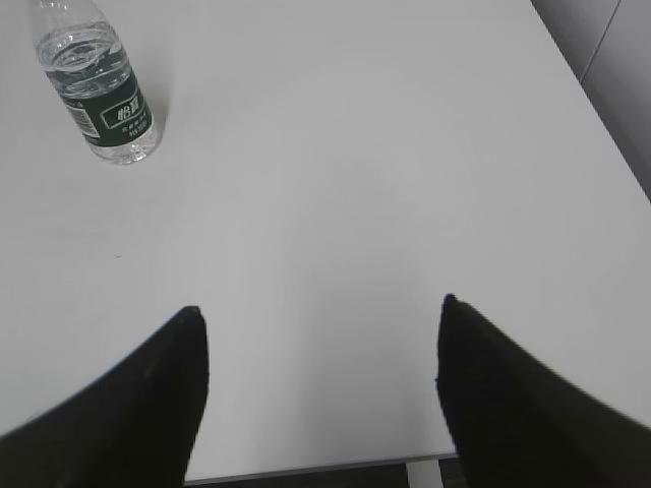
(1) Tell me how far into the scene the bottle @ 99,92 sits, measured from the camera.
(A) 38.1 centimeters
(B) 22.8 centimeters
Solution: A
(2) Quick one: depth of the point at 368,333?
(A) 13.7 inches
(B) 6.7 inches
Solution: A
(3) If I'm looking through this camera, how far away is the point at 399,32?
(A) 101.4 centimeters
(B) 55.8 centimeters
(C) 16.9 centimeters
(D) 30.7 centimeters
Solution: B
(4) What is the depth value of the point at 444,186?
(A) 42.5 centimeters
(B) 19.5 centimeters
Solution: A
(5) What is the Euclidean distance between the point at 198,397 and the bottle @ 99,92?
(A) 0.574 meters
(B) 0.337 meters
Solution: B
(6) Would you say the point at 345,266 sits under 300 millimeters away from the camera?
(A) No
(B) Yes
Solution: A
